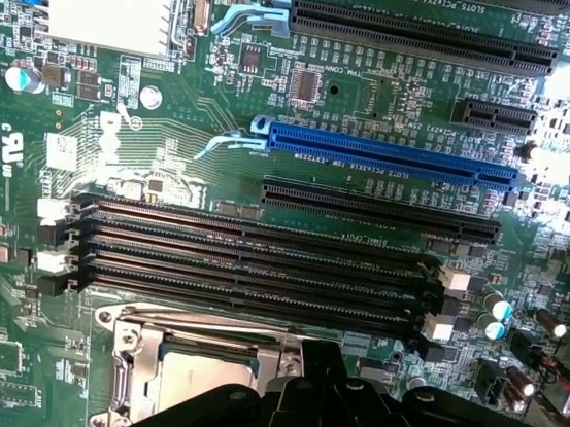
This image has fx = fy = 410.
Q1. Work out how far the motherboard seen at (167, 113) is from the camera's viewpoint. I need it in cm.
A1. approx. 15.2 centimetres

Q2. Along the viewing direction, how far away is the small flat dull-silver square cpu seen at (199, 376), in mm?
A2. approx. 169 millimetres

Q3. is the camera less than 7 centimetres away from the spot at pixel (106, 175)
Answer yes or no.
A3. no

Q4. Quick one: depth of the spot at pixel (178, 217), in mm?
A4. approx. 157 millimetres

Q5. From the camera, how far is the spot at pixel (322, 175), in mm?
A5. approx. 155 millimetres

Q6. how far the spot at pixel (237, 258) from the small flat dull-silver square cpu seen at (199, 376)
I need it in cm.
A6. approx. 5.5 centimetres

